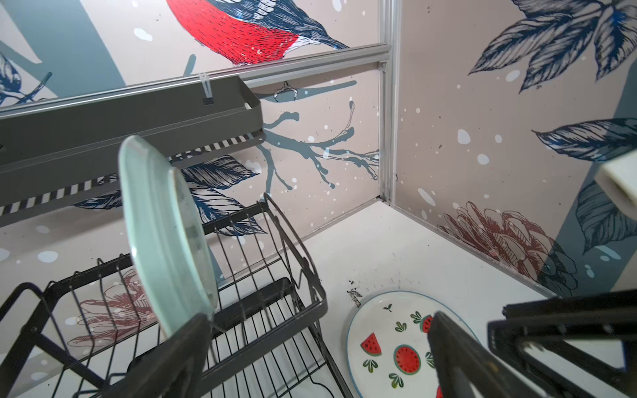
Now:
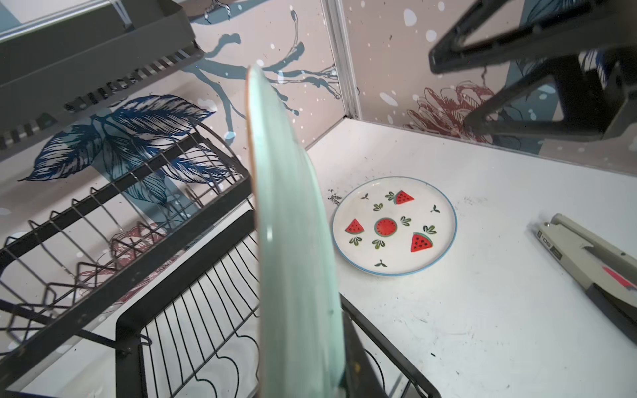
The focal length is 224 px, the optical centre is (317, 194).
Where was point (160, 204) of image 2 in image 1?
hidden
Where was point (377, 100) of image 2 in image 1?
[414, 193]
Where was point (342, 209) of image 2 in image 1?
[360, 316]
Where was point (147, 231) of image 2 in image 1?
hidden
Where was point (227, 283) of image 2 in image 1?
hidden
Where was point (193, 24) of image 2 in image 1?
[262, 102]
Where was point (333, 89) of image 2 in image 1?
[373, 170]
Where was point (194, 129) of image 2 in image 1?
[235, 186]
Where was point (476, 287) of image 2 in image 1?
out of view
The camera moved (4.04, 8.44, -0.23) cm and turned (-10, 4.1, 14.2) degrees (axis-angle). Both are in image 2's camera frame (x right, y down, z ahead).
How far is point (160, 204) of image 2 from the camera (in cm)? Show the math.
Match in image 1: hidden, so can't triangulate
Depth by eye ≈ 51.9 cm
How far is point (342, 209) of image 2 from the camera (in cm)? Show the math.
Match in image 1: (360, 316)
Lens distortion: small, but non-square pixels can throw off triangulation
Depth by eye ≈ 45.9 cm
